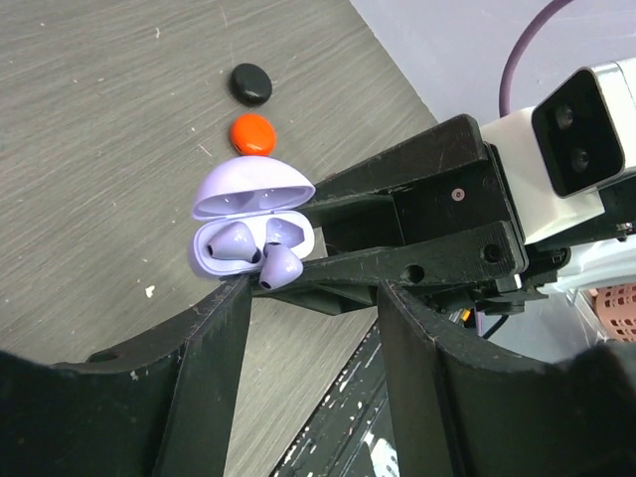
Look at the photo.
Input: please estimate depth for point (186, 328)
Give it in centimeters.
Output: 9.2 cm
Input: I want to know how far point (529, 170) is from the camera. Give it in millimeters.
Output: 172 mm
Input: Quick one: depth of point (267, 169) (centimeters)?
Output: 13.6 cm
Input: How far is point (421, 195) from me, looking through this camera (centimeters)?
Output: 18.7 cm
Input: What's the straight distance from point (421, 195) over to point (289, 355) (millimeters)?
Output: 253 mm
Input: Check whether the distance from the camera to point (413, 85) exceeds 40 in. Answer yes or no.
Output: No
